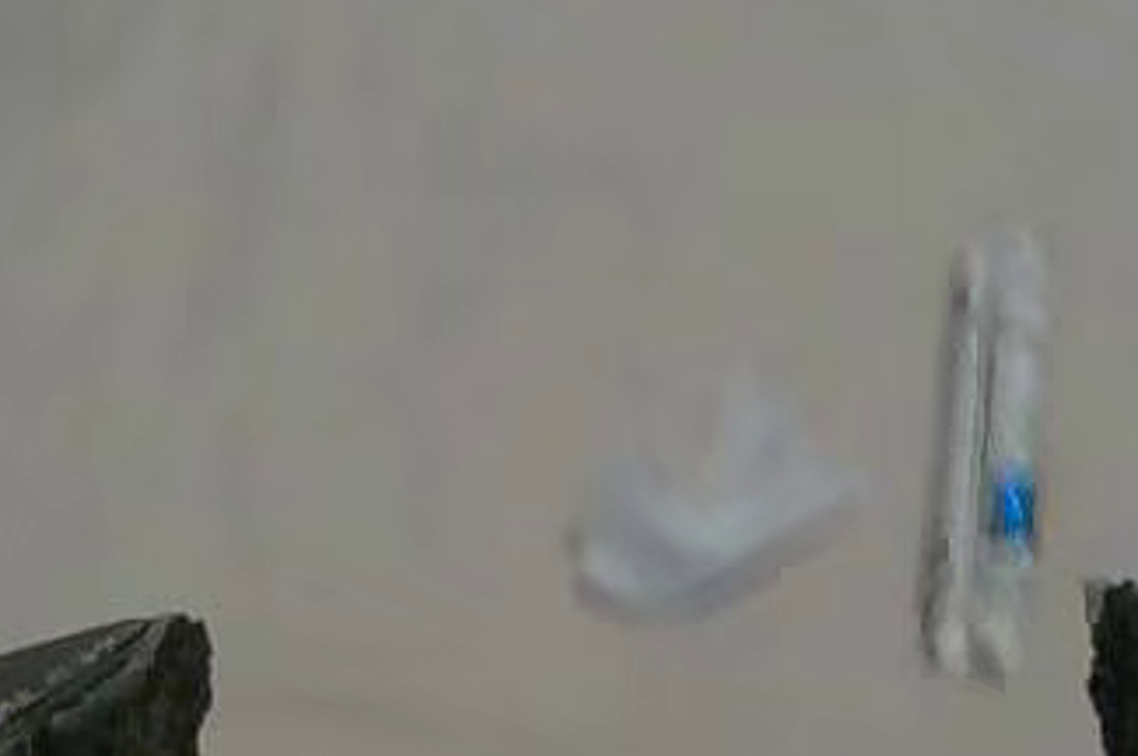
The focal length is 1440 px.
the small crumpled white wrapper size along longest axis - 3.3 inches
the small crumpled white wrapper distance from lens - 16.9 inches
